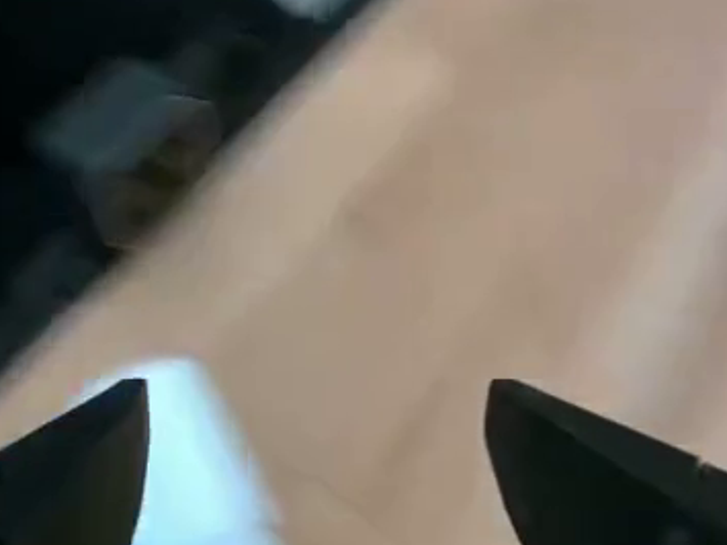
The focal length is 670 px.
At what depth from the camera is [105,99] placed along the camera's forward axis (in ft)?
0.693

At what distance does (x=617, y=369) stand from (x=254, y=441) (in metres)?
0.133

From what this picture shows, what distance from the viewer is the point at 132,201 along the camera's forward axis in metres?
0.219

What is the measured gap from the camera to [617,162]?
30.0 cm

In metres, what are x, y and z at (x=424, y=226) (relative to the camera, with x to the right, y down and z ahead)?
(0.023, -0.018, 0.270)

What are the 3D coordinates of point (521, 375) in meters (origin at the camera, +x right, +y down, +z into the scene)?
(0.055, 0.037, 0.247)

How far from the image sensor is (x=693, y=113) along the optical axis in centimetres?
31.9

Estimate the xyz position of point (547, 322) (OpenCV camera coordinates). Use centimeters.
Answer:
(6.6, 1.9, 25.9)

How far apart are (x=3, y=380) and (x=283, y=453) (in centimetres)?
10.1

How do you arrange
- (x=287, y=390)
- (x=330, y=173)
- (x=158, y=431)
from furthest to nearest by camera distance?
(x=330, y=173) > (x=287, y=390) > (x=158, y=431)

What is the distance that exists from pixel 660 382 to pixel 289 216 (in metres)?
0.148

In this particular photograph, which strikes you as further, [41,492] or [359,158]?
[359,158]

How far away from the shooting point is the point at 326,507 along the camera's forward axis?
0.704ft

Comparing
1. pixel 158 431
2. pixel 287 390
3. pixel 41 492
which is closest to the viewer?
pixel 41 492

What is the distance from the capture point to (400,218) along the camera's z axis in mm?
270

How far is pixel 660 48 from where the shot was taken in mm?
336

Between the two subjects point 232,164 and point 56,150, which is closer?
point 56,150

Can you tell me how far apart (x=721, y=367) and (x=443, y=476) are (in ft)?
0.370

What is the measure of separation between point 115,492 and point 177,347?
0.152 meters

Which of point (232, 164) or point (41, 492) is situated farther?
point (232, 164)

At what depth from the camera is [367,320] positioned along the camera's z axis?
247 millimetres

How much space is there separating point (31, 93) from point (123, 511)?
0.242 metres

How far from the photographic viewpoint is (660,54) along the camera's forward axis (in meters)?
0.335
